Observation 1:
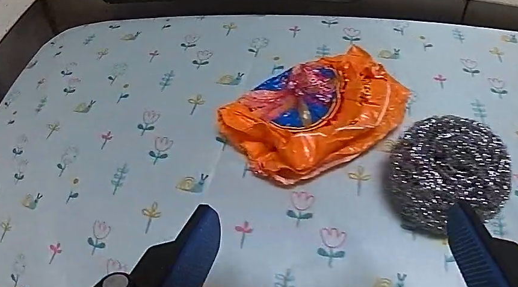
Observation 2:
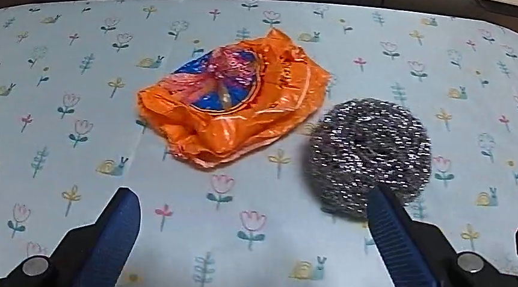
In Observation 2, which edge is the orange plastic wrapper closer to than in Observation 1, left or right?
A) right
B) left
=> B)
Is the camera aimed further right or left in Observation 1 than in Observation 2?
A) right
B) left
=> B)
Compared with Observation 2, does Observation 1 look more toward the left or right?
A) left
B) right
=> A)
